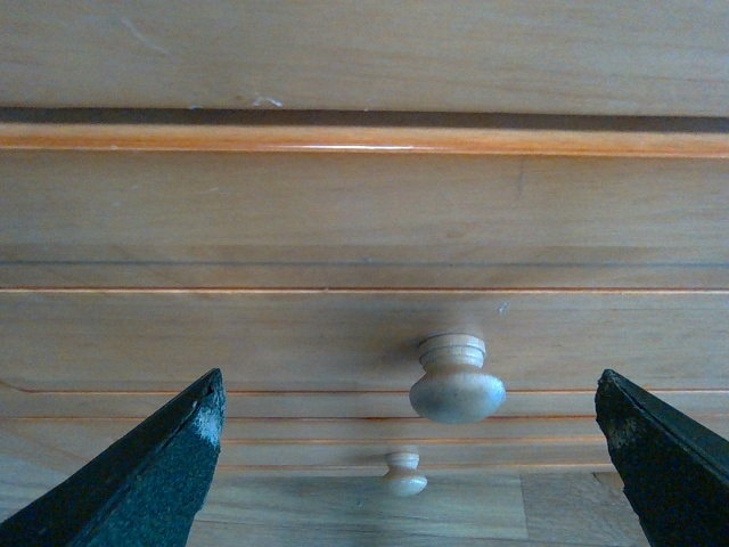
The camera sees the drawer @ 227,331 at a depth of 114 millimeters.
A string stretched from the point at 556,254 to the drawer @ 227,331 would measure 79 millimeters.
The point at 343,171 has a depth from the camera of 72 millimeters.
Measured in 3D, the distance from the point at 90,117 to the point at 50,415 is 158 millimeters.
